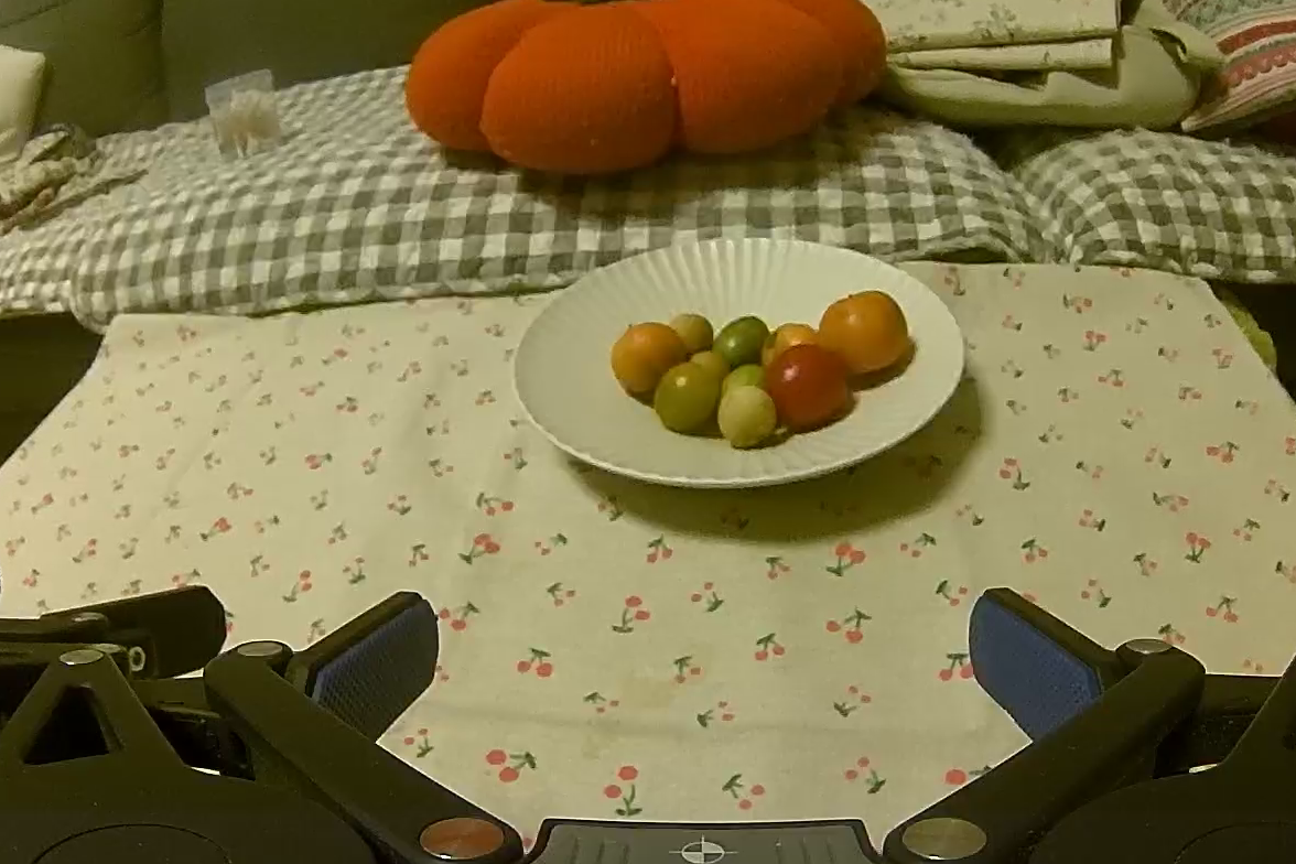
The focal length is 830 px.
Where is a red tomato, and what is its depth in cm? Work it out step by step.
Position in the image: (805, 377)
Endpoints: (793, 345), (825, 422)
Apparent size = sqrt((825 - 793)^2 + (422 - 345)^2) = 83 px
Real size ≈ 3.7 cm
Distance = focal length * real size / apparent size = 830 * 3.7 / 83 = 37.0 cm
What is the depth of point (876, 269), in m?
0.430
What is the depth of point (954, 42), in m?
0.607
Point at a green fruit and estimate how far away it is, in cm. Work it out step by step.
Position in the image: (689, 387)
Endpoints: (674, 430), (698, 365)
Apparent size = sqrt((698 - 674)^2 + (430 - 365)^2) = 69 px
Real size ≈ 3.1 cm
Distance = focal length * real size / apparent size = 830 * 3.1 / 69 = 37.3 cm
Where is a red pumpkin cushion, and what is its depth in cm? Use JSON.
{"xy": [596, 73], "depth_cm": 46.7}
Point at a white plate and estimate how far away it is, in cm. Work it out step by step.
Position in the image: (567, 387)
Endpoints: (515, 363), (962, 363)
Apparent size = 962 - 515 = 447 px
Real size ≈ 20.6 cm
Distance = focal length * real size / apparent size = 830 * 20.6 / 447 = 38.3 cm
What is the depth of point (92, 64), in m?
0.919
